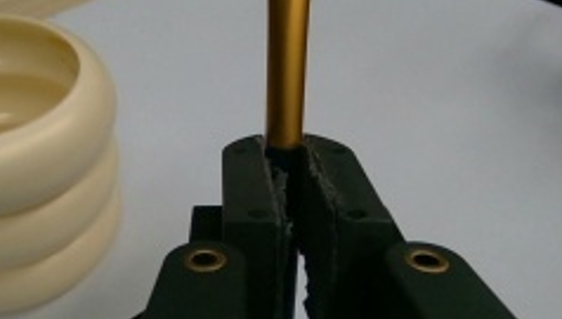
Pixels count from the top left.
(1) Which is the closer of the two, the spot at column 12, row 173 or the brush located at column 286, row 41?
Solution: The brush located at column 286, row 41
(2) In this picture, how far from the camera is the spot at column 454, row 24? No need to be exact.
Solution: Around 495 mm
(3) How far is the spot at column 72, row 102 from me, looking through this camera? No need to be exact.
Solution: Around 185 mm
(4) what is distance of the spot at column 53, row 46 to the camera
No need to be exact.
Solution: Around 218 mm
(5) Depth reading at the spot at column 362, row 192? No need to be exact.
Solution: Around 88 mm
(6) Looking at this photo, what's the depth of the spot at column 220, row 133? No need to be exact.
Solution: Around 332 mm
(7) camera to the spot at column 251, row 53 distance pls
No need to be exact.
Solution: Around 403 mm
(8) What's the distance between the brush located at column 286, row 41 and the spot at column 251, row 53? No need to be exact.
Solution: Around 315 mm
